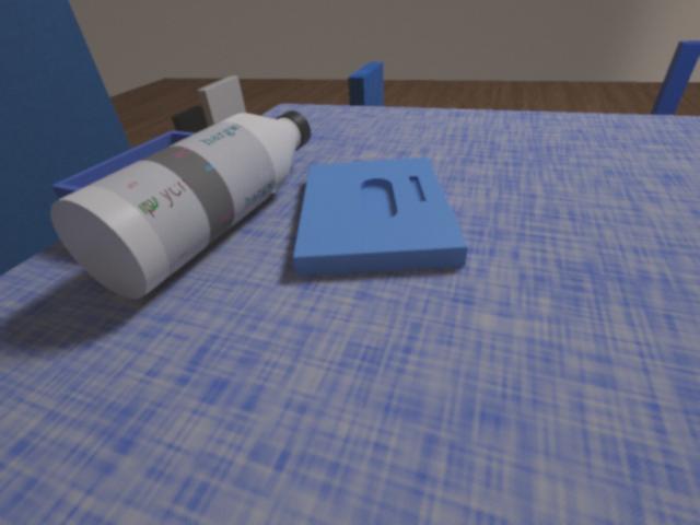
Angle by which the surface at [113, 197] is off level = 24 deg
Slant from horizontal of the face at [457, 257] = 90 deg
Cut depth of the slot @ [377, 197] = 0.006 m
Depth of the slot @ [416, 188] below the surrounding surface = 0.004 m
